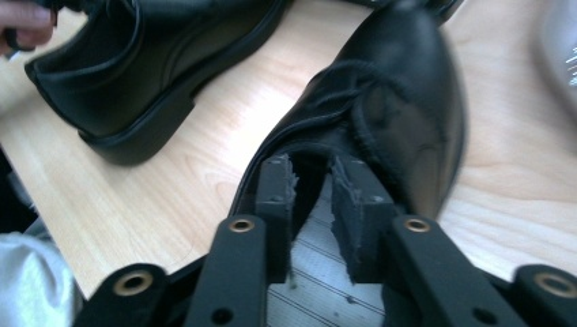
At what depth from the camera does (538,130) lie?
0.645 ft

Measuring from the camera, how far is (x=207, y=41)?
10.56 inches

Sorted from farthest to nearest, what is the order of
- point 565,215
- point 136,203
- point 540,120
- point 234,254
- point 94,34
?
point 136,203 → point 94,34 → point 540,120 → point 565,215 → point 234,254

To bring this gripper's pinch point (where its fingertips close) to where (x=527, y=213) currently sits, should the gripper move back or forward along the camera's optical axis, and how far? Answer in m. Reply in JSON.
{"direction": "forward", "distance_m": 0.062}

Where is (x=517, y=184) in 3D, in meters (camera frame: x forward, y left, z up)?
(0.183, -0.144, -0.013)

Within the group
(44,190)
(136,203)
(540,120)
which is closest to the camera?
(540,120)

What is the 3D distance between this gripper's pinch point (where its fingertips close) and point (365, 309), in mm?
103

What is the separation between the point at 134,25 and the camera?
0.707 feet

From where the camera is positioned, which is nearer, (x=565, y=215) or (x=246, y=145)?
(x=565, y=215)

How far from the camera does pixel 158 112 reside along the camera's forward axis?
260mm

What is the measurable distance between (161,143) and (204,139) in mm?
43

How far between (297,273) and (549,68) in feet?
0.77

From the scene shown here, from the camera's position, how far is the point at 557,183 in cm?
17.8

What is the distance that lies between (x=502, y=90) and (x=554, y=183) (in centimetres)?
7.7

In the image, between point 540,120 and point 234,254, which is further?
point 540,120

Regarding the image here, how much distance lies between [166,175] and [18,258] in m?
0.17

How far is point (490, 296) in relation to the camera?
48 millimetres

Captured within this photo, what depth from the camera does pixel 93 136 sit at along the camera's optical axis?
24.7 cm

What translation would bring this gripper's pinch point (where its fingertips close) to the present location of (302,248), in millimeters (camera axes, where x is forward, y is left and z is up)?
(84, -1, -50)

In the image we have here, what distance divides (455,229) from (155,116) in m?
0.25

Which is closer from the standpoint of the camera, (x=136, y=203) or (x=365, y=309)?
(x=365, y=309)

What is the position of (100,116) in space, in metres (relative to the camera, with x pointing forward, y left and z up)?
(0.230, 0.147, 0.036)

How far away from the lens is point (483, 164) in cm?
19.5

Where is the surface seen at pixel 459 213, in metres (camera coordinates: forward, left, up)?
(0.184, -0.107, -0.031)

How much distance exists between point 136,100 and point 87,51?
1.83 inches

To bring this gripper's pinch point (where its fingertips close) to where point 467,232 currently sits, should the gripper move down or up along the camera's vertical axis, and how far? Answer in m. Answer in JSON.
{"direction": "down", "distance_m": 0.035}

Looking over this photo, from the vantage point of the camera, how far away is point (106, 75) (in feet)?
0.71
